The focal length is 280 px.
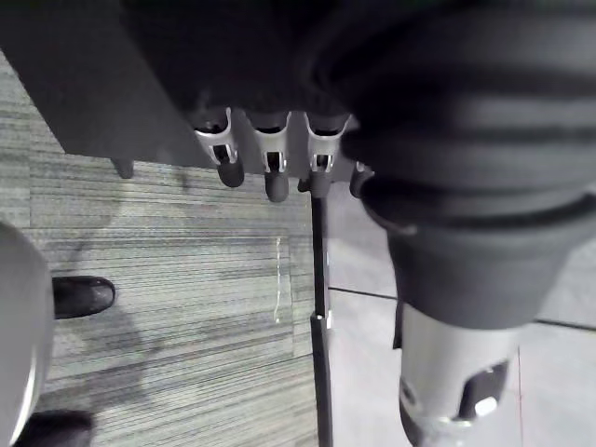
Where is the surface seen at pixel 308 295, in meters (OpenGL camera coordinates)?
(0.007, -0.158, -0.708)

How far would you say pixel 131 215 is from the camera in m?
0.520

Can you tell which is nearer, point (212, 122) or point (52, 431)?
point (212, 122)

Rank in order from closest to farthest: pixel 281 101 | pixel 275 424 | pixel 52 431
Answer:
pixel 281 101
pixel 52 431
pixel 275 424

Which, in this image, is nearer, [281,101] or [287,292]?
[281,101]

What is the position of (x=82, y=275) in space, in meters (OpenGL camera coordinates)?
(-0.380, -0.072, -0.480)

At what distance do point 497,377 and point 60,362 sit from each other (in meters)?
0.620

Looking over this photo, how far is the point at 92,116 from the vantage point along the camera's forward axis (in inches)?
7.07

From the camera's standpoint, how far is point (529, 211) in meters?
0.057

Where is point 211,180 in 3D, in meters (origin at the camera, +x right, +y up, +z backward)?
(-0.200, 0.112, -0.598)

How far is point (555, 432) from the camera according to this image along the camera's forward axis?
13.35 inches

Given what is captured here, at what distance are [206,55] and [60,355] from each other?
0.588 meters

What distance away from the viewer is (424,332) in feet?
0.282

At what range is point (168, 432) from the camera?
54.4 centimetres

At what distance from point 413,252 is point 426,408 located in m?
0.066

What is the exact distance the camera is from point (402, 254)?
8.0 cm

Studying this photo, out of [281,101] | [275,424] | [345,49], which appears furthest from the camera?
[275,424]

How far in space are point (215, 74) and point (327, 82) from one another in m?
0.039

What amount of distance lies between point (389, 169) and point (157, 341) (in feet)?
1.974

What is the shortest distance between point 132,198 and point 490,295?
0.587 meters

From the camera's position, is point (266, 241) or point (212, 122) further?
point (266, 241)

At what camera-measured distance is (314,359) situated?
63.3 centimetres

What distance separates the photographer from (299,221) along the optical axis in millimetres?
700
